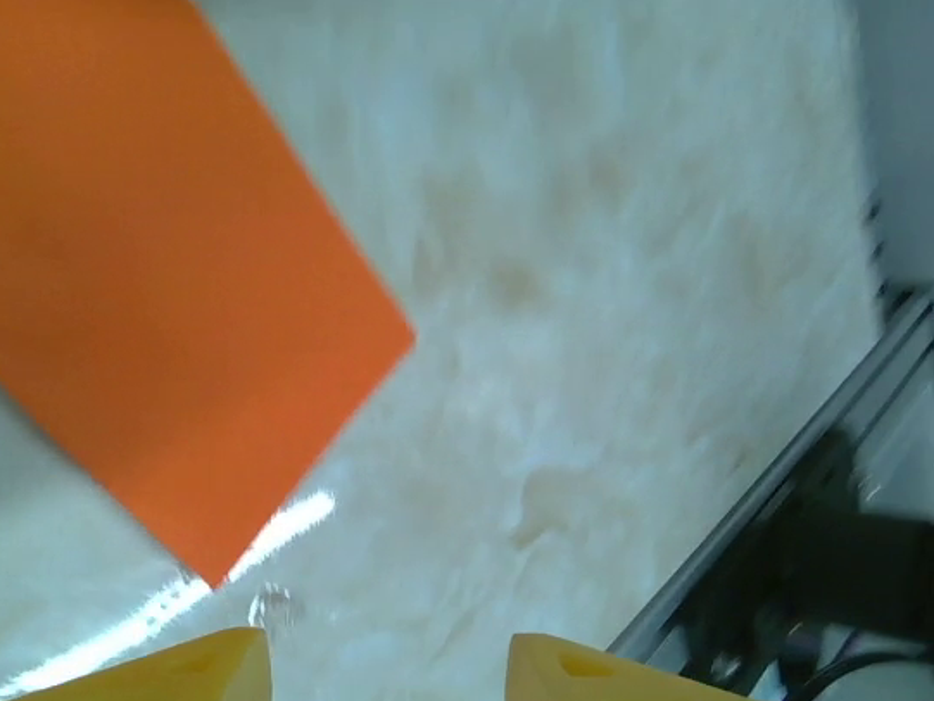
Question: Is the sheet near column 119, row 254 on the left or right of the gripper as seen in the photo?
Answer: left

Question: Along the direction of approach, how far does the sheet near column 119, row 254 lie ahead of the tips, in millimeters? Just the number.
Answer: 85

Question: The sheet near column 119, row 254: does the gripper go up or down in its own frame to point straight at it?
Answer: up

